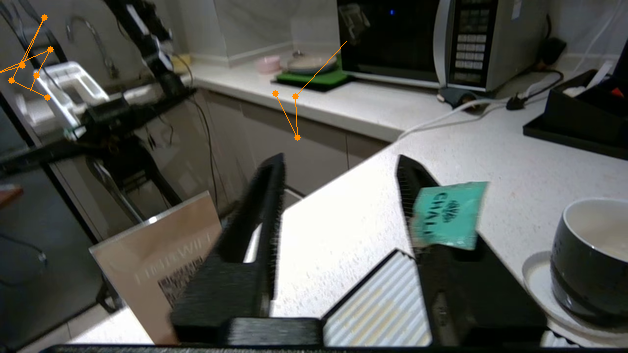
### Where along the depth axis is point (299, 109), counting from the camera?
97.9 centimeters.

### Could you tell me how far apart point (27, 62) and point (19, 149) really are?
58.6 centimeters.

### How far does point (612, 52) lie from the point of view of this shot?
83.0 centimeters.

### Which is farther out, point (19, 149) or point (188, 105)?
Point (188, 105).

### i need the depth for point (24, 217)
120.0 centimeters.

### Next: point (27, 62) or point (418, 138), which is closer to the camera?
Point (418, 138).

